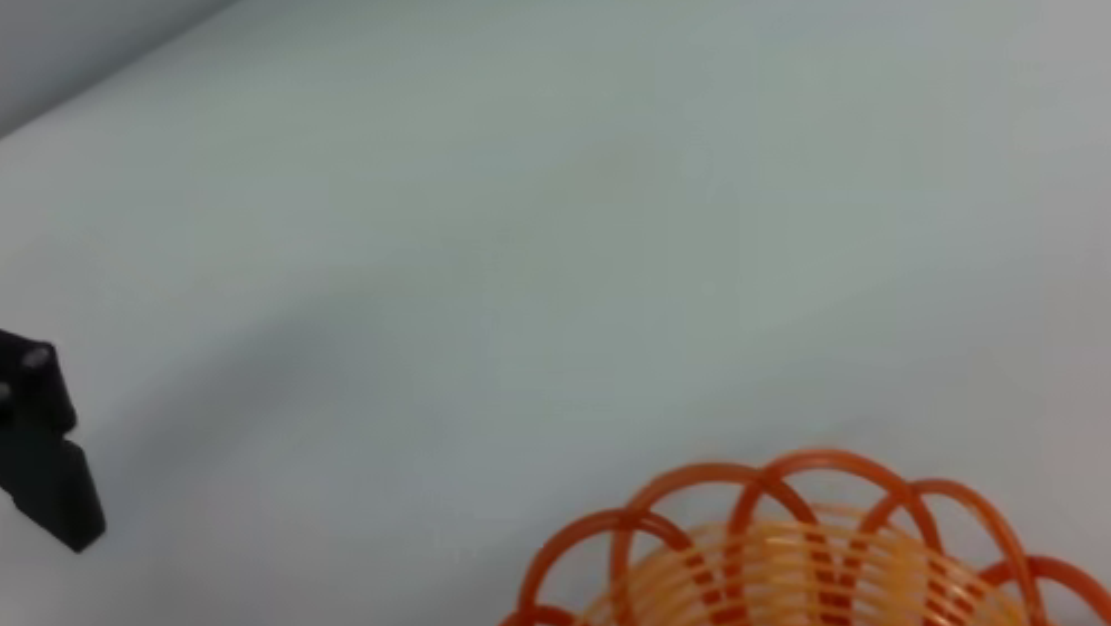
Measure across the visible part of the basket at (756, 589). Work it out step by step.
Physical size ≈ 10.9 cm
Opposite edges: (528, 570), (1080, 570)
Size in pixels = 1080 - 528 = 552 px
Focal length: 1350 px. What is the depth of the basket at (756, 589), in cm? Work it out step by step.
Depth = focal length · physical size / size in pixels = 1350 · 10.9 / 552 = 26.7 cm
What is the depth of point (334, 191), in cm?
54.8
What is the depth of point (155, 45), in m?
0.770
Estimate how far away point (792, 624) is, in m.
0.290
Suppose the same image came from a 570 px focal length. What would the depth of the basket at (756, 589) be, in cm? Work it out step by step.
Depth = focal length · physical size / size in pixels = 570 · 10.9 / 552 = 11.3 cm
